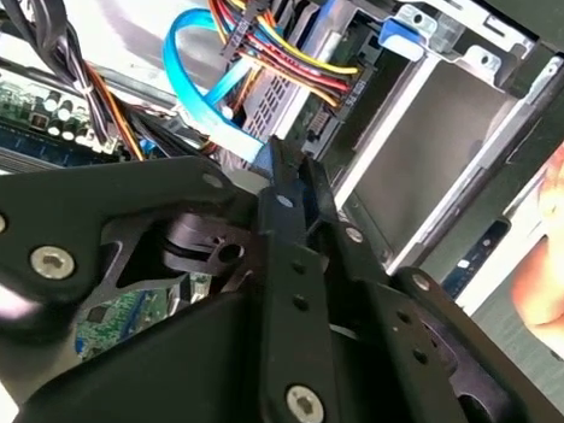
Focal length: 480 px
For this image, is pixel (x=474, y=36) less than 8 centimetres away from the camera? no
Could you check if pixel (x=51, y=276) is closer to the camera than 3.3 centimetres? no
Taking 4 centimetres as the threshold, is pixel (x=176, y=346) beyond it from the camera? yes
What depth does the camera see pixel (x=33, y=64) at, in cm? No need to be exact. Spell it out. twenty-nine centimetres
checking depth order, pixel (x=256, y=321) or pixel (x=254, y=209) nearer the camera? pixel (x=256, y=321)
